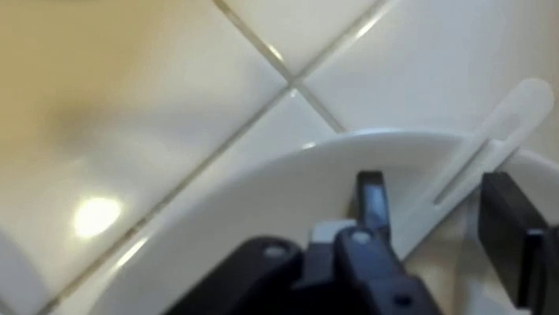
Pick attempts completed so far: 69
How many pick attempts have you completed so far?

I have completed 69 pick attempts so far.

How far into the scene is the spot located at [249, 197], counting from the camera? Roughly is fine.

About 164 millimetres.

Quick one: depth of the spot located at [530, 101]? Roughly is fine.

About 201 millimetres.

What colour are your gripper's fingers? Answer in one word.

Black

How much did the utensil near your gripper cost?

Can't tell from the photo.

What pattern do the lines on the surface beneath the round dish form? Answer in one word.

Grid

